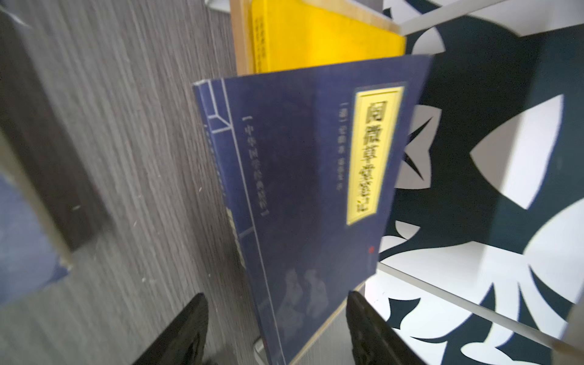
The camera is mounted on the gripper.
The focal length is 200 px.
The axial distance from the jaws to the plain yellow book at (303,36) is 0.07 m.
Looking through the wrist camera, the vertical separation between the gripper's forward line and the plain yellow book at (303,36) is 0.11 m up.
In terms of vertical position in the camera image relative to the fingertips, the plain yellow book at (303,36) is further up.
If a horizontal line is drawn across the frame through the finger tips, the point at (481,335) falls below it.
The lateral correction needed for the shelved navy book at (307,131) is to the right.
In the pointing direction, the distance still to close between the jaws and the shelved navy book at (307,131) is 0.05 m.
